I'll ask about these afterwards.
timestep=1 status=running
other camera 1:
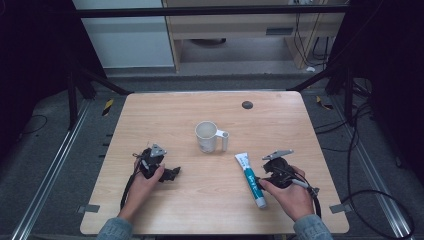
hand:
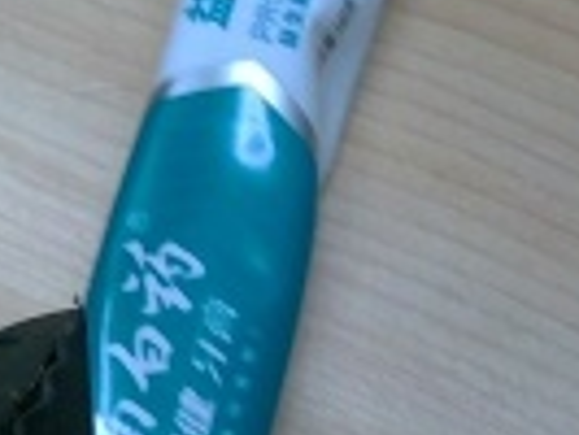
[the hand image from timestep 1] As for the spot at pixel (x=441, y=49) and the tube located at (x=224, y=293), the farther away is the spot at pixel (x=441, y=49).
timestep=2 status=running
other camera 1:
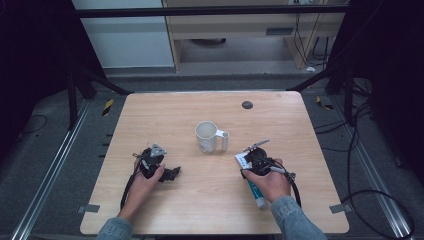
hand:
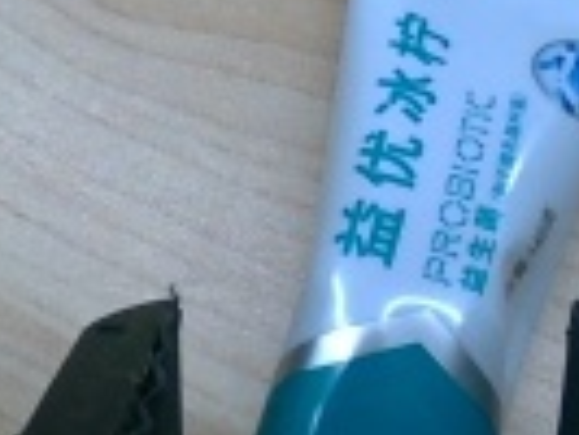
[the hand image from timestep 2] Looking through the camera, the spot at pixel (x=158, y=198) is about 0.145 m away.
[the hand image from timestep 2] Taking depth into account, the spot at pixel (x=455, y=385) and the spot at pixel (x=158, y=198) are 0.055 m apart.
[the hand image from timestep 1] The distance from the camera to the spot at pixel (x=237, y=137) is 0.156 m.
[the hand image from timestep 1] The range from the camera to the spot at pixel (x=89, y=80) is 0.185 m.
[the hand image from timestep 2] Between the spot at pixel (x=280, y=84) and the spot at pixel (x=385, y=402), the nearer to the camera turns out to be the spot at pixel (x=385, y=402).
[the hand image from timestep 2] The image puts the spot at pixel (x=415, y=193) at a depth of 0.121 m.
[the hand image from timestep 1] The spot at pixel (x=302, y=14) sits 0.166 m from the camera.
